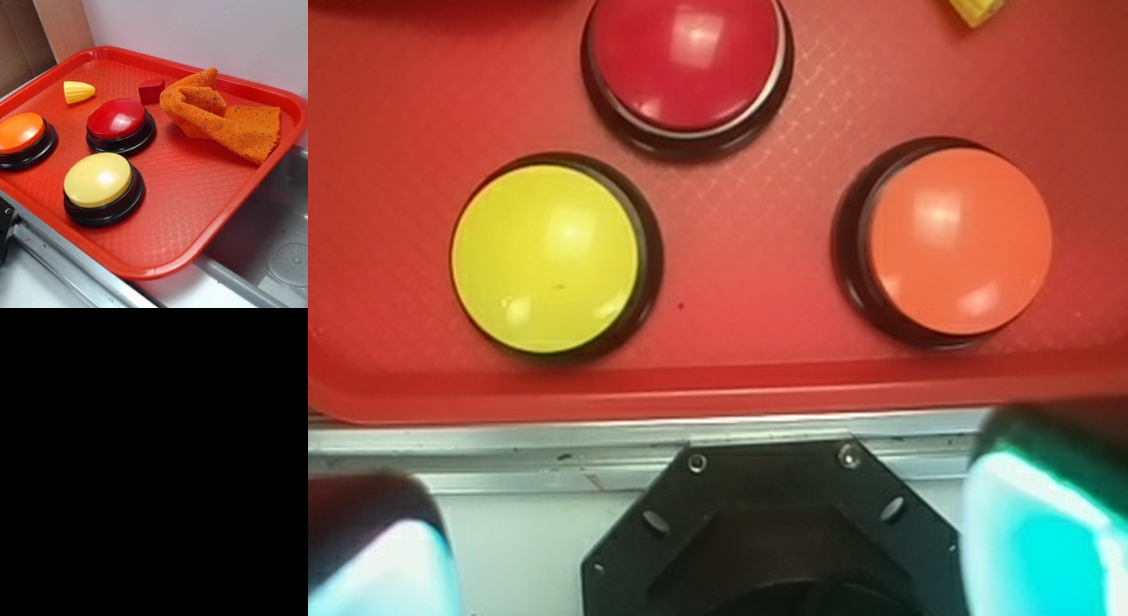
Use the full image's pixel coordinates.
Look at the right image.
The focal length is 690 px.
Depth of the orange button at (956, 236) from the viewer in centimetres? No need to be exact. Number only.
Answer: 25
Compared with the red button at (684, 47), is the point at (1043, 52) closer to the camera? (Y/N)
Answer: N
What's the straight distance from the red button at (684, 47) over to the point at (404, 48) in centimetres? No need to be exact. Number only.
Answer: 13
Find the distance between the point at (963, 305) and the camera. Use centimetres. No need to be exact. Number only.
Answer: 25
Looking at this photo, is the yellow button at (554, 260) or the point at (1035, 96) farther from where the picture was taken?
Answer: point at (1035, 96)
